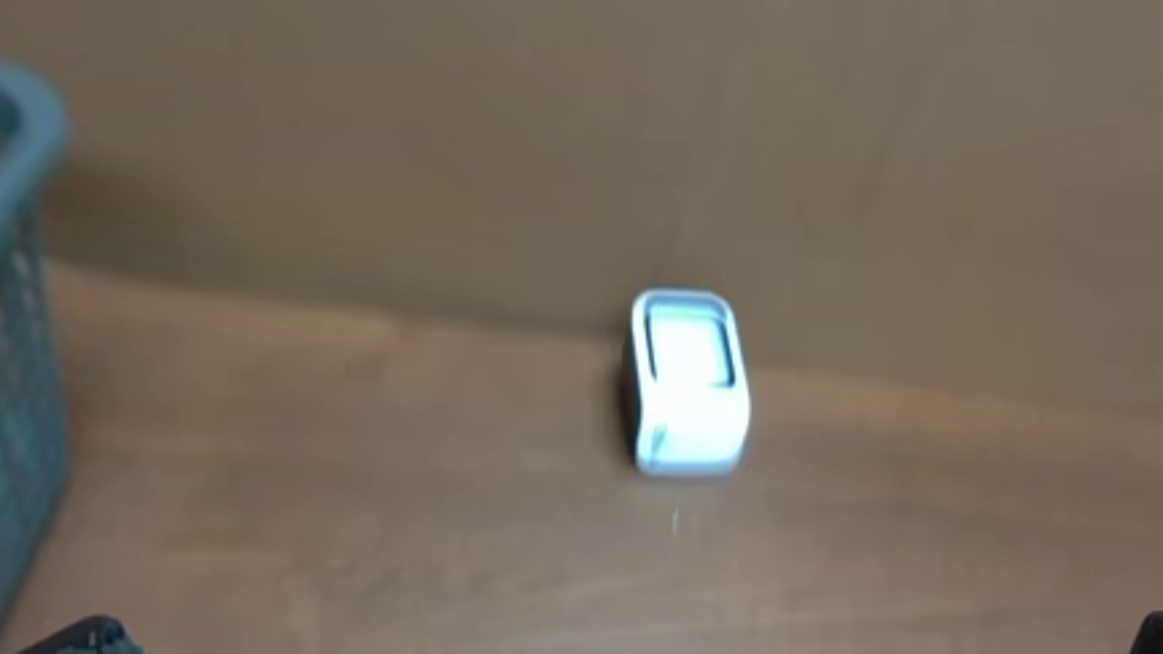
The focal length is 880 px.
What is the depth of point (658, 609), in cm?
60.2
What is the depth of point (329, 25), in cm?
61.0
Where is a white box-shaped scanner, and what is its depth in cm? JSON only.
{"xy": [685, 372], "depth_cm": 66.8}
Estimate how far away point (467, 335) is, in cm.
74.4
